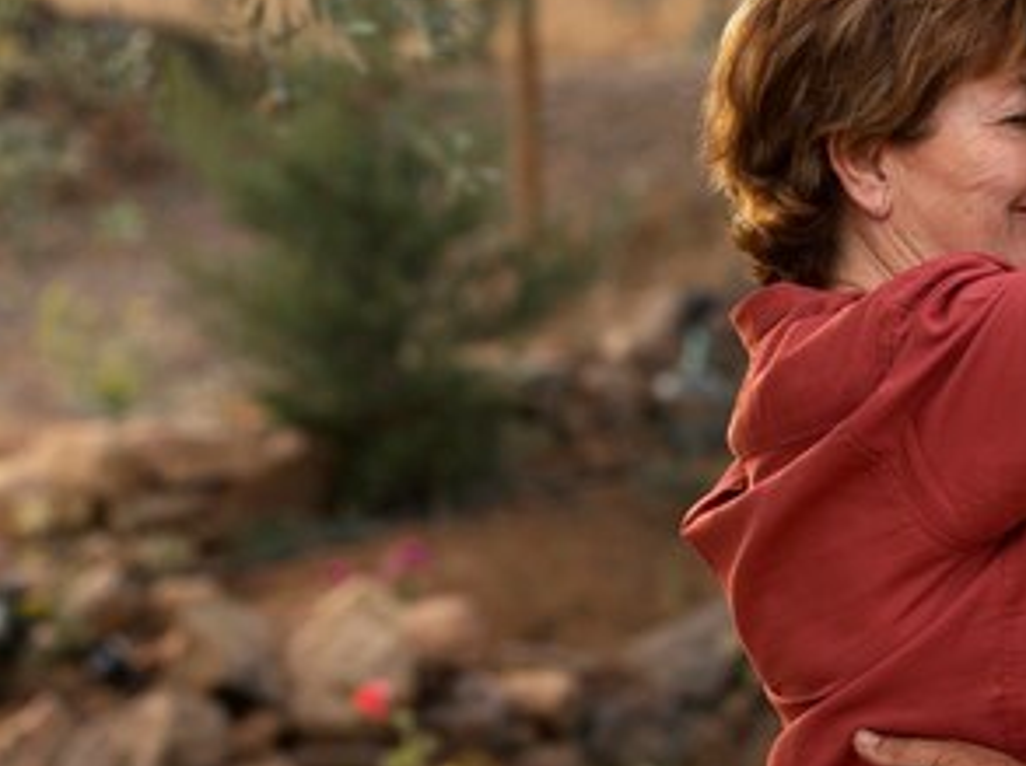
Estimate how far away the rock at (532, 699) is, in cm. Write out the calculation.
Endpoints: (494, 687), (582, 687)
Physical size ≈ 24.8 cm
Apparent size = 582 - 494 = 88 px
Focal length ≈ 2970 px
Depth = focal length · physical size / apparent size = 2970 · 24.8 / 88 = 837.0 cm
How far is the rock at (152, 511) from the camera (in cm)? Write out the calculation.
Endpoints: (106, 514), (209, 506)
Physical size ≈ 34.9 cm
Apparent size = √((209 - 106)² + (514 - 506)²) = 103 px
Depth = focal length · physical size / apparent size = 2970 · 34.9 / 103 = 1006.3 cm
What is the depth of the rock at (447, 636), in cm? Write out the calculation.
Endpoints: (400, 621), (482, 622)
Physical size ≈ 23.7 cm
Apparent size = √((482 - 400)² + (622 - 621)²) = 82 px
Depth = focal length · physical size / apparent size = 2970 · 23.7 / 82 = 858.4 cm
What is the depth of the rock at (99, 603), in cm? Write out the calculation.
Endpoints: (55, 603), (143, 603)
Physical size ≈ 26.0 cm
Apparent size = 143 - 55 = 88 px
Depth = focal length · physical size / apparent size = 2970 · 26.0 / 88 = 877.5 cm
